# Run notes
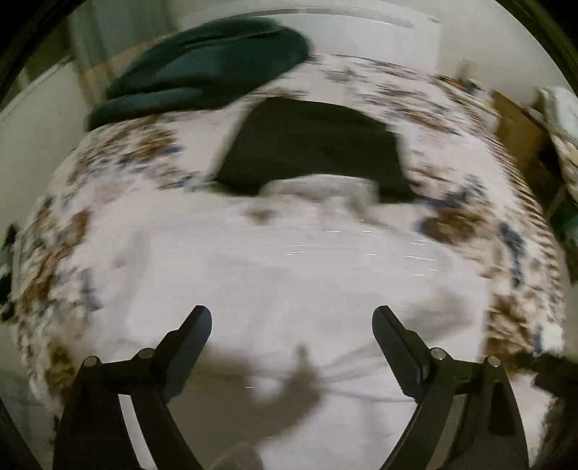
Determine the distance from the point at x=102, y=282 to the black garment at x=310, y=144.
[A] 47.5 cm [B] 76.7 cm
[A]
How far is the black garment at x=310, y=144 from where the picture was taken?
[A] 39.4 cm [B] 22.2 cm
[A]
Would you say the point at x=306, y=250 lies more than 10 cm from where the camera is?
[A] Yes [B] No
[A]
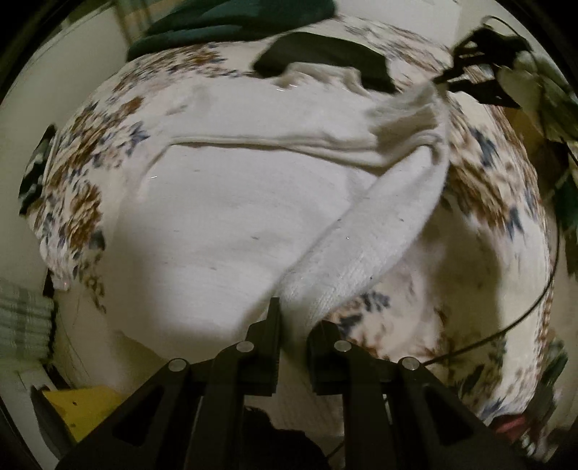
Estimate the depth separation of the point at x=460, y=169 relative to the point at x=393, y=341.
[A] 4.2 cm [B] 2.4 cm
[A]
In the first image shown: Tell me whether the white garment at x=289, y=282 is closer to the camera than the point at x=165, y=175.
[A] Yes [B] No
[A]
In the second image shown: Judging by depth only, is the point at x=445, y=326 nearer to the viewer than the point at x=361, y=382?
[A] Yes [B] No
[B]
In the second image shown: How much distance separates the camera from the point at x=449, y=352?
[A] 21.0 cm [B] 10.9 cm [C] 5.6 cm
[A]
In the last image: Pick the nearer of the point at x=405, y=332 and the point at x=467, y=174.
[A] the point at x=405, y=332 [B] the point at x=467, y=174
[A]
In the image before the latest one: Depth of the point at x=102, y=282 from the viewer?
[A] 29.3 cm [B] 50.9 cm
[A]
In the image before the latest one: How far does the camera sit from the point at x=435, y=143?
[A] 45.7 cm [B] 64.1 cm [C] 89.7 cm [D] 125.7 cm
[A]
